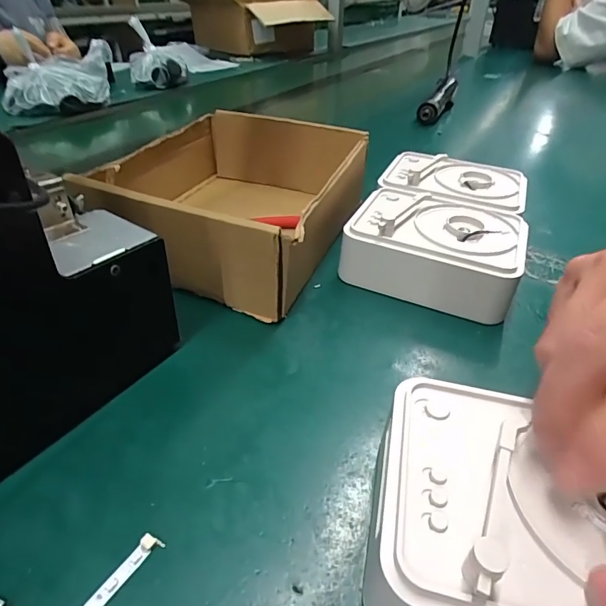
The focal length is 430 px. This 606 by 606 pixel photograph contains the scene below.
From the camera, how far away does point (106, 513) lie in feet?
0.621

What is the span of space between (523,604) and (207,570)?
0.116 m

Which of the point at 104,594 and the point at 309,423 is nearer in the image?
the point at 104,594

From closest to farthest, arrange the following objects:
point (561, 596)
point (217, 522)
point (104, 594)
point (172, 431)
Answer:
point (561, 596), point (104, 594), point (217, 522), point (172, 431)

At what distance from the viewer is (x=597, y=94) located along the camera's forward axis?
44.43 inches

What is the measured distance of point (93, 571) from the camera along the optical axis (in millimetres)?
171

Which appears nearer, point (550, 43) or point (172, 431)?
point (172, 431)

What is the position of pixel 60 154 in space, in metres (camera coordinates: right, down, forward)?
(-0.425, -0.260, 0.747)

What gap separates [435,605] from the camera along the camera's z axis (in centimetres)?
13.2

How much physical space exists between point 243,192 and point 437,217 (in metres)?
0.218

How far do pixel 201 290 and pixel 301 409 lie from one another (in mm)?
116

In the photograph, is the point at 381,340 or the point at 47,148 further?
the point at 47,148

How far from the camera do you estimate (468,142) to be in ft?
4.517

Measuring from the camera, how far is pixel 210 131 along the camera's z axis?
447 millimetres

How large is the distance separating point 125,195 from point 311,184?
0.218 metres

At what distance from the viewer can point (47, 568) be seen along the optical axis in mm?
172

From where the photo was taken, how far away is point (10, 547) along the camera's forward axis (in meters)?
0.176

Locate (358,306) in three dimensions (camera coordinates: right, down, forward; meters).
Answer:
(0.041, 0.002, 0.313)

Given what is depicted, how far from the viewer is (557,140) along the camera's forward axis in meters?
1.172

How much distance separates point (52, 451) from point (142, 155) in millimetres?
251

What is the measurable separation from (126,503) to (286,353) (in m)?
0.120

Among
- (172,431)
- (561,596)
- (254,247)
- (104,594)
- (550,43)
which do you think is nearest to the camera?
(561,596)

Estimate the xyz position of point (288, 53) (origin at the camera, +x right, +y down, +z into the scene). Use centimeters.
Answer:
(-4.5, -76.6, 130.8)
